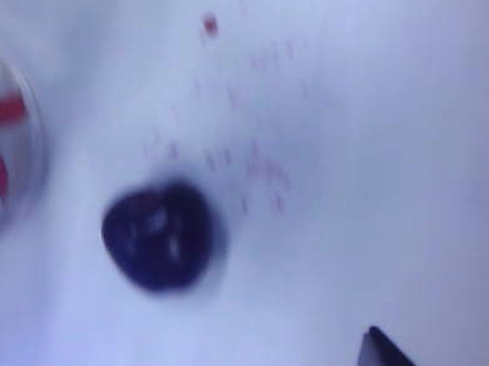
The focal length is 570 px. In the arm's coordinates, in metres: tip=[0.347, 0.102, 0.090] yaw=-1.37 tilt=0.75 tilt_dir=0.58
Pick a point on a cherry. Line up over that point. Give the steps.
Cherry: pixel (161, 234)
Where the gripper would land: (255, 274)
Gap right in the image ≈ -0.018 m
Gap up in the image ≈ 0.012 m
Image right, in the arm's axes = (cos(yaw), sin(yaw)) = (cos(-1.37), sin(-1.37)) = (0.199, -0.980)
Image up, in the arm's axes = (-sin(yaw), cos(yaw)) = (0.980, 0.199)
Move = gap right * image right + gap up * image up = -0.018 * (0.199, -0.980) + 0.012 * (0.980, 0.199) = (0.008, 0.020) m
New position = tip + move = (0.347, 0.102) + (0.008, 0.020) = (0.355, 0.122) m
Length of the move = sqrt(0.008^2 + 0.020^2) = 0.022 m
Lined up before the move (within 0.02 m)? 0.022 >= 0.02, so no
